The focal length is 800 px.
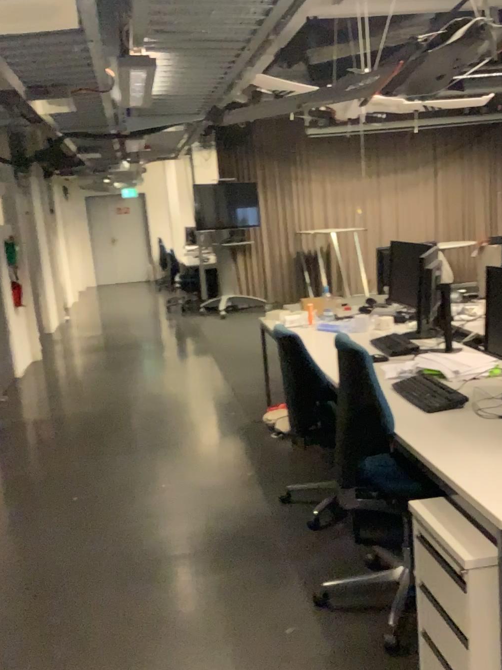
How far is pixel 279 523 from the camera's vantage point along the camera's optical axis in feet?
12.8

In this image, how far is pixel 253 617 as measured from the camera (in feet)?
9.84

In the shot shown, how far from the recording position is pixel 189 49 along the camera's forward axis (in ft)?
10.7

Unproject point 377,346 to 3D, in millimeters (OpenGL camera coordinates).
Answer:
(667, -62, -4226)

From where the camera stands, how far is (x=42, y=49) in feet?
9.30

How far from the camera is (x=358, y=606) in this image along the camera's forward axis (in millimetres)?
2926

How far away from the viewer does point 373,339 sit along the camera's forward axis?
4.46m

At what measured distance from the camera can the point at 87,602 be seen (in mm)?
3243

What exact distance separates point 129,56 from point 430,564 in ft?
7.12

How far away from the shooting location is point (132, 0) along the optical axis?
239 cm

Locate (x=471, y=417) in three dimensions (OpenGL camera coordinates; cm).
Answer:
(79, -30, -285)

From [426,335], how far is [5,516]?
2504 millimetres

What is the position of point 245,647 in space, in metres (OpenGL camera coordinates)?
(-0.02, -1.11, -2.79)

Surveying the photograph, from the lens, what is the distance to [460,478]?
2.26 meters
